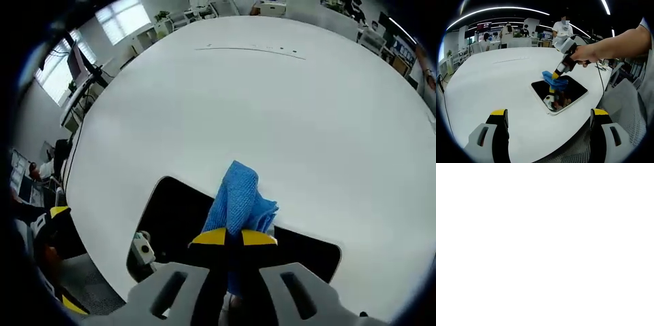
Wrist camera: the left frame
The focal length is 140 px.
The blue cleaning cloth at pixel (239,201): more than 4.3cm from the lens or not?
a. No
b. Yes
b
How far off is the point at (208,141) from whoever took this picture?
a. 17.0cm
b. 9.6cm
a
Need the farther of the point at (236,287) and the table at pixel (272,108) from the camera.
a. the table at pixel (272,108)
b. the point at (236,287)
a
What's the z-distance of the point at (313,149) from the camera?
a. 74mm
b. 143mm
b
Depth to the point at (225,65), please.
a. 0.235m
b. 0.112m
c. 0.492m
a
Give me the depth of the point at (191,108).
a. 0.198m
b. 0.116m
a
